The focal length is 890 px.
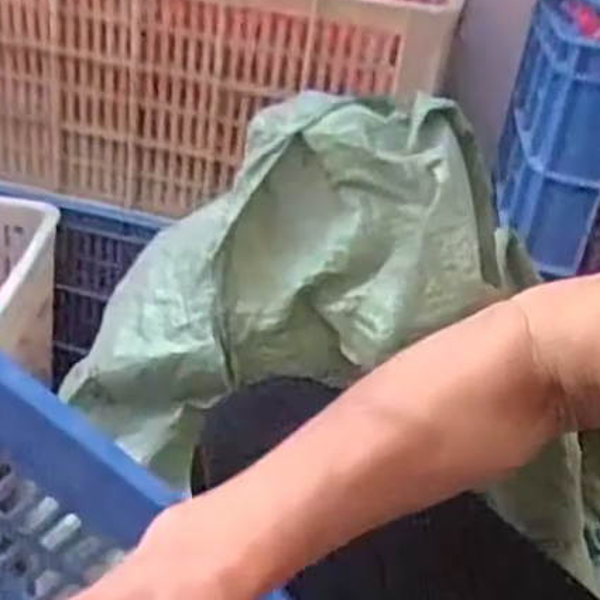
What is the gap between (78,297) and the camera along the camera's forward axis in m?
1.165

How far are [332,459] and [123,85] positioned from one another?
34.31 inches

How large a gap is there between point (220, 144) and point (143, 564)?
0.891 m

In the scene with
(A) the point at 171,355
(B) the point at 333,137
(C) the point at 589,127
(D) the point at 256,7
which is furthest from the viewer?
(D) the point at 256,7

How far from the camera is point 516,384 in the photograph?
15.71 inches

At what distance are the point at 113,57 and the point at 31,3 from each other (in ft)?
0.368

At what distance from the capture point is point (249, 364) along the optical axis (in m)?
0.571

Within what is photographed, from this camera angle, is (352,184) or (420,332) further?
(352,184)

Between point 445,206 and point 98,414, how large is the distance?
0.332 m

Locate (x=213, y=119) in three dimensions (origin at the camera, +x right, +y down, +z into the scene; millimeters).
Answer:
(-107, -222, 1120)

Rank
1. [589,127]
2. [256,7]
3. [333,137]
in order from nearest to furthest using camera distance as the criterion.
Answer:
[333,137]
[589,127]
[256,7]

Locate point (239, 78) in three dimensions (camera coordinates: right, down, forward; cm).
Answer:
(-7.4, -26.5, 109.4)

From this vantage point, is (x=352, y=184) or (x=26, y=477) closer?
(x=26, y=477)

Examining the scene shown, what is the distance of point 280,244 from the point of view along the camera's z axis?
1.807 feet

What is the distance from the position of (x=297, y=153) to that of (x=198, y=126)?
0.607 metres

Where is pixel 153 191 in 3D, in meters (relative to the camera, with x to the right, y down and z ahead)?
(-0.199, -0.146, 1.216)

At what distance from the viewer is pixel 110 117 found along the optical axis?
3.776ft

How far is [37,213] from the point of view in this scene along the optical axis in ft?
3.792

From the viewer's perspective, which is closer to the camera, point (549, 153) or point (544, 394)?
point (544, 394)

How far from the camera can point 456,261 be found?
0.465m

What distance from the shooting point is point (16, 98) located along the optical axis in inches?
44.96

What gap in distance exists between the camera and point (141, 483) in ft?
1.518

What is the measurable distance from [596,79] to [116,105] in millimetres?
599
